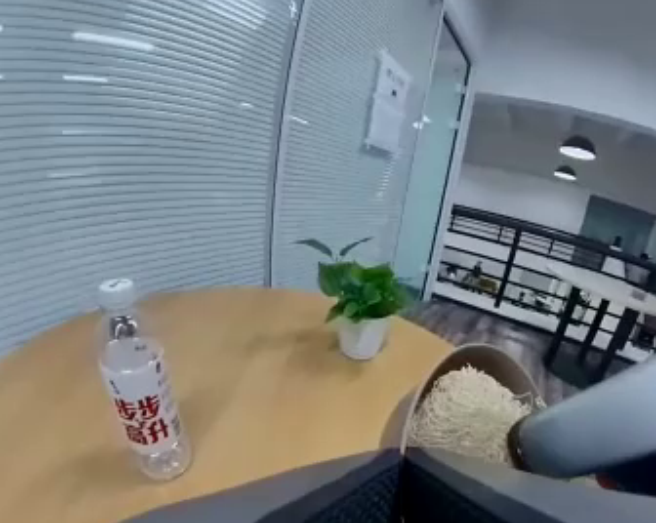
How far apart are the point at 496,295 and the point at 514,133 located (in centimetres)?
261.3

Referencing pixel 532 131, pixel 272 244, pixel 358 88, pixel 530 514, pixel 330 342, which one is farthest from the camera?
pixel 532 131

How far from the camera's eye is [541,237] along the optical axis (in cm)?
239.9

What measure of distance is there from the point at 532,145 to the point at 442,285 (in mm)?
2559

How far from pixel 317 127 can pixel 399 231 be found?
104.7 centimetres

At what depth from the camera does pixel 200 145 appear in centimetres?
83.7

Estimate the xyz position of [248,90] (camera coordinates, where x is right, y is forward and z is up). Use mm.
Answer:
(-264, 905, 540)

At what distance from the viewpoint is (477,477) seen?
6.7 centimetres

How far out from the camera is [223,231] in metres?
0.966

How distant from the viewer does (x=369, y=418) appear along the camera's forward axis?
39.5 cm

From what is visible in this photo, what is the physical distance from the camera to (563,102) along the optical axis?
194.1 centimetres

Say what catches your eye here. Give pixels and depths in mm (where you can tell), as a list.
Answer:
- bowl (500, 373): 130 mm
- scrubber (461, 412)

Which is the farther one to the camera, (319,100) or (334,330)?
(319,100)

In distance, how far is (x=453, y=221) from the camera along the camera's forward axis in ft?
9.866

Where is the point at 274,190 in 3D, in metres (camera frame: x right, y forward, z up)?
(-0.196, 1.088, 0.258)

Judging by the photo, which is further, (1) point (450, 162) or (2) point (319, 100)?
(1) point (450, 162)

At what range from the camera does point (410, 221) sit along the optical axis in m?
2.168

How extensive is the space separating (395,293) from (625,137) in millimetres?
4636
